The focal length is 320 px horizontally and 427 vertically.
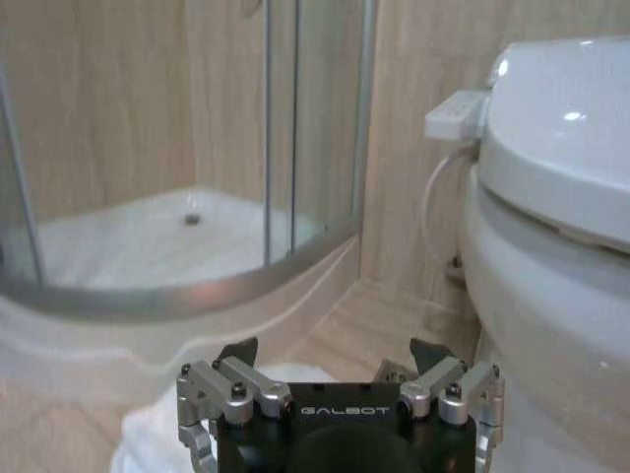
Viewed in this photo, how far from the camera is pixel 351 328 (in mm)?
995

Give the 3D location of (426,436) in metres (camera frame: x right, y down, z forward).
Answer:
(0.045, 0.061, 0.133)

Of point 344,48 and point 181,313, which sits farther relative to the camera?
point 344,48

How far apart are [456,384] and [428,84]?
972mm

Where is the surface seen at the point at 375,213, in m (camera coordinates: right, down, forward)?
(0.205, -0.076, 1.158)

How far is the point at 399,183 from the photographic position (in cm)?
109.4

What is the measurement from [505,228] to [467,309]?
0.75 m

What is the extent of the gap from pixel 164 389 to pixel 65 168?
806 mm

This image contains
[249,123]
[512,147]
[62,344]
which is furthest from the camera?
[249,123]

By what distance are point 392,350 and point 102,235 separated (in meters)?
1.04

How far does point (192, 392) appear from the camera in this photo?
0.15 m

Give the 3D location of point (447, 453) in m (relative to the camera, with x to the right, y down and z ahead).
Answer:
(0.052, 0.065, 0.130)

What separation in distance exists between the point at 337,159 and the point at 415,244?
358mm

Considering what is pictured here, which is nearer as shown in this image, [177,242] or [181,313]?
[181,313]

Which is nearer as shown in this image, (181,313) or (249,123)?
(181,313)

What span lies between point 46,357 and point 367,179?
3.153 ft

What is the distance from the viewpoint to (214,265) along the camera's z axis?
102.6 centimetres

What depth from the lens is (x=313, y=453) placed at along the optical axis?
0.12 m

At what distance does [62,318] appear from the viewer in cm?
69.6

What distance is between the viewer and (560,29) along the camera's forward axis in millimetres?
807

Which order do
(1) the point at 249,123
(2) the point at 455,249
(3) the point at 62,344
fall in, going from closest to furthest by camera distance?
(3) the point at 62,344 → (2) the point at 455,249 → (1) the point at 249,123

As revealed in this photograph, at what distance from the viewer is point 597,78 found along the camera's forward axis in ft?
1.49

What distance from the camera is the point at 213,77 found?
54.35 inches
